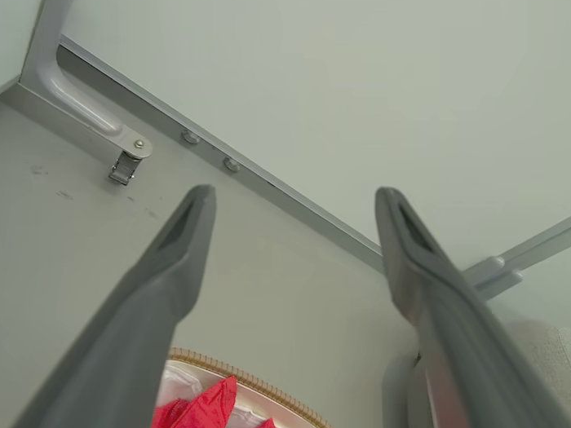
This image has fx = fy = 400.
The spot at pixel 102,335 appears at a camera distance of 3 inches.
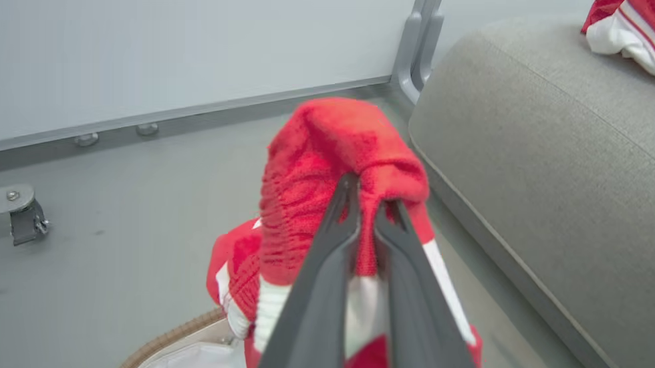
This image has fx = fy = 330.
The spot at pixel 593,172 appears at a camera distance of 13 inches.
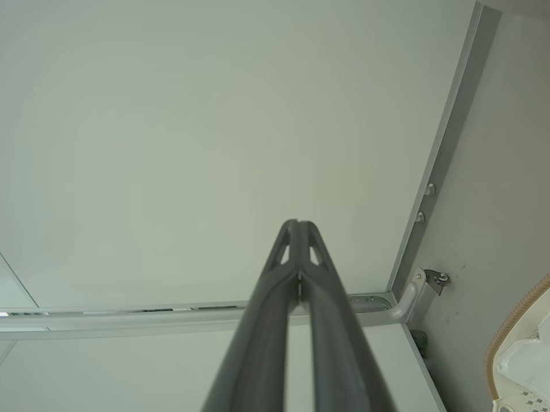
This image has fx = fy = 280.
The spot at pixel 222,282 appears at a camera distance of 35 inches.
